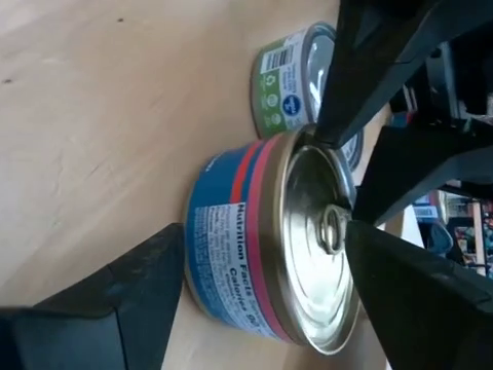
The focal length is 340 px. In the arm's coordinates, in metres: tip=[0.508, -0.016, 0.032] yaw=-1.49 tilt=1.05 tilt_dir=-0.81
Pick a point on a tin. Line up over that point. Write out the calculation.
Tin: pixel (270, 236)
Where the gripper would land: (260, 242)
Error right in the picture ≈ -0.001 m
Error up in the picture ≈ 0.001 m
Picture right, in the arm's axes = (cos(yaw), sin(yaw)) = (cos(-1.49), sin(-1.49)) = (0.081, -0.997)
Picture up, in the arm's axes = (-sin(yaw), cos(yaw)) = (0.997, 0.081)
Move = error right · picture right + error up · picture up = -0.001 · (0.081, -0.997) + 0.001 · (0.997, 0.081) = (0.001, 0.001) m
Target = tip + move = (0.508, -0.016) + (0.001, 0.001) = (0.509, -0.015) m
Length of the move = √(0.001² + 0.001²) = 0.001 m
Lined up before the move (within 0.02 m)? 0.001 < 0.02, so yes
